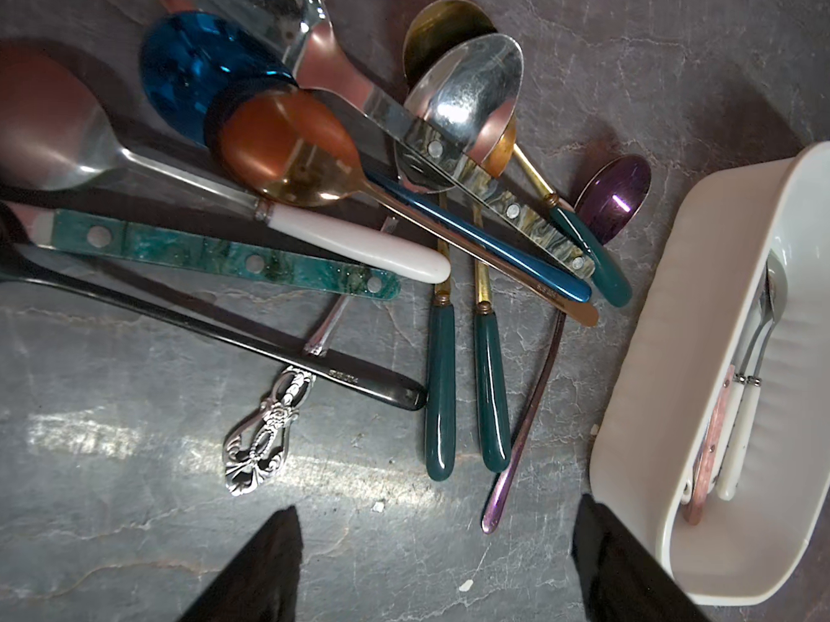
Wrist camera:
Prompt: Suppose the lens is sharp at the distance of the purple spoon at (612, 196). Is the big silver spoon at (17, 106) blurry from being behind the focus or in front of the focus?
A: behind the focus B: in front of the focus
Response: B

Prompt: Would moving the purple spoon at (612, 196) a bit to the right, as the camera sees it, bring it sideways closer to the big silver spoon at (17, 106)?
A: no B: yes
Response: A

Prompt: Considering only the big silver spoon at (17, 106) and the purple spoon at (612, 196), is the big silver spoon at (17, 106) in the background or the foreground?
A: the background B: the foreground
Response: B

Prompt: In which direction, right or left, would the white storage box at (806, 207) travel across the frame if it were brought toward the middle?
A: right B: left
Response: B

